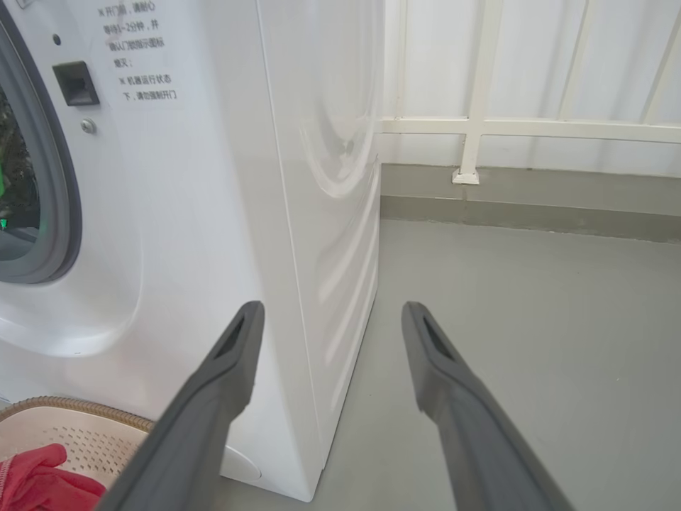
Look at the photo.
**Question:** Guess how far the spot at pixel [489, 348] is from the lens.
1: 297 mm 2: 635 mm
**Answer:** 2

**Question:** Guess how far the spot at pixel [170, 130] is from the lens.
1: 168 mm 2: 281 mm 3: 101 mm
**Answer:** 1

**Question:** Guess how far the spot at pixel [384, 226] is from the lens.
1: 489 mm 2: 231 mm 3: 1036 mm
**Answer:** 3

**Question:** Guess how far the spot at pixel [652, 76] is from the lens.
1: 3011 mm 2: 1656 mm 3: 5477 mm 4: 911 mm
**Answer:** 4

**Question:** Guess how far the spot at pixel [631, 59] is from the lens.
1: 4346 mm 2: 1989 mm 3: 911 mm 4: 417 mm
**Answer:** 3

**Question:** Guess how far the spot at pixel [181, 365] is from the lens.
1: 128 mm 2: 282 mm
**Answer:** 2

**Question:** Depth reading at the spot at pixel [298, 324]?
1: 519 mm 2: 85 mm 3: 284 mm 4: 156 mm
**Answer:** 3

